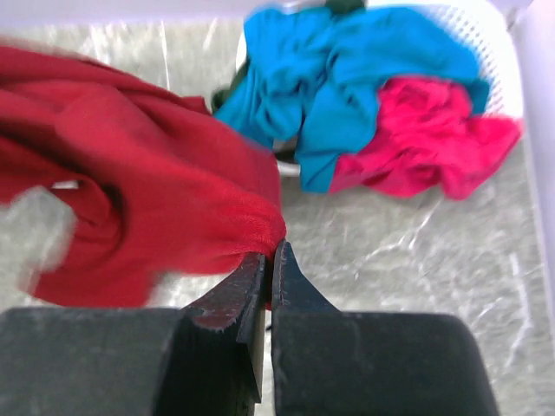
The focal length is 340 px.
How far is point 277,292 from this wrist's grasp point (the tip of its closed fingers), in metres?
0.060

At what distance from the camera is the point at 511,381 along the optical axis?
1.463 ft

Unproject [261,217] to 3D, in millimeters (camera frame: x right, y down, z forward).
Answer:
(-10, 5, 152)

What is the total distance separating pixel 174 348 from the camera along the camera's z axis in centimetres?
3.3

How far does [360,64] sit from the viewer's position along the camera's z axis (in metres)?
0.381

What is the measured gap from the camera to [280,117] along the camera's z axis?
0.386 m

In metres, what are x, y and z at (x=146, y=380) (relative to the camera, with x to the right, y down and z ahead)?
(-0.012, 0.015, 0.030)

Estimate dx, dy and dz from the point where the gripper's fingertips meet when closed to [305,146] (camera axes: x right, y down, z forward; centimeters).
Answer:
(3.1, -9.1, 26.3)

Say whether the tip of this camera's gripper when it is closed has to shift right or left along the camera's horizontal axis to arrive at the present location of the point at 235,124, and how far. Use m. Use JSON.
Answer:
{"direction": "left", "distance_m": 0.054}

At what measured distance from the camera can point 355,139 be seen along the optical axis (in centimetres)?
40.1

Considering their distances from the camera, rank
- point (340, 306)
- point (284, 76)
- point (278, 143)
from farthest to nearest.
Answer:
point (340, 306), point (278, 143), point (284, 76)

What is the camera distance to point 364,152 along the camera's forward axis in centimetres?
41.3

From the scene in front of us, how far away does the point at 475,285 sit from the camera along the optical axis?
0.471 m

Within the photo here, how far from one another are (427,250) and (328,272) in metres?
0.144

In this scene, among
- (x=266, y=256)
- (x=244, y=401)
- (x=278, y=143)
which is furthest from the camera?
(x=278, y=143)

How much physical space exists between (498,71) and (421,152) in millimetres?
178

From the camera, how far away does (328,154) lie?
1.344ft

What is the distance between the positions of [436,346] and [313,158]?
0.388 m

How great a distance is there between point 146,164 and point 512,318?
1.680 feet

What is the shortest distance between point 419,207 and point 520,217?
0.475 feet

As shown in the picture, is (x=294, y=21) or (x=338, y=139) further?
(x=294, y=21)

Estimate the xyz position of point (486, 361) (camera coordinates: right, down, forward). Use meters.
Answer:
(0.271, 0.208, 0.452)

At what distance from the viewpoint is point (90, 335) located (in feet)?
0.107

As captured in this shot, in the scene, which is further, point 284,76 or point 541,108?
point 541,108

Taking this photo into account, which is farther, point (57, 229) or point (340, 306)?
point (57, 229)

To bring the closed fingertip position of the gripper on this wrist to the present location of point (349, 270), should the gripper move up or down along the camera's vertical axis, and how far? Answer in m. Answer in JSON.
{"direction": "down", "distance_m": 0.073}

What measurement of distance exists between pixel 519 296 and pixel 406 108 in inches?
12.04
